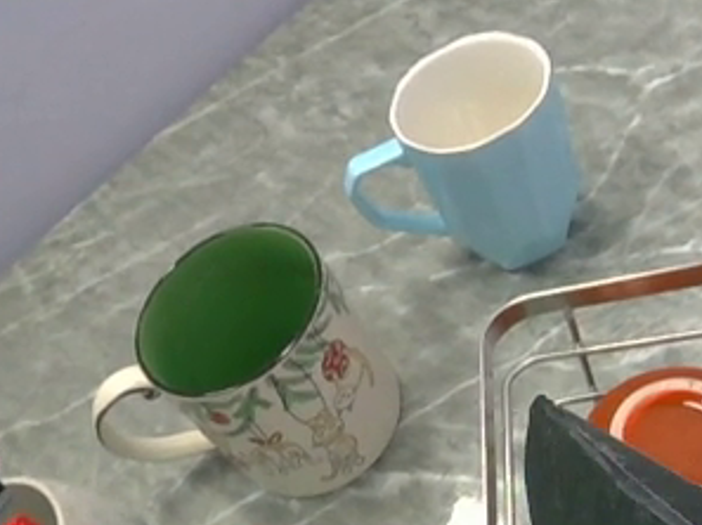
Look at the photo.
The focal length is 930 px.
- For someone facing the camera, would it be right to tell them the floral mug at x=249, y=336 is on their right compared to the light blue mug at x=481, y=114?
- Yes
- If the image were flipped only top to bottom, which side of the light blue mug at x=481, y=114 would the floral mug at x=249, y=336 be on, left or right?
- Left
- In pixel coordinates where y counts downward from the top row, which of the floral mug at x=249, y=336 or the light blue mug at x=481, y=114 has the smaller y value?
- The light blue mug
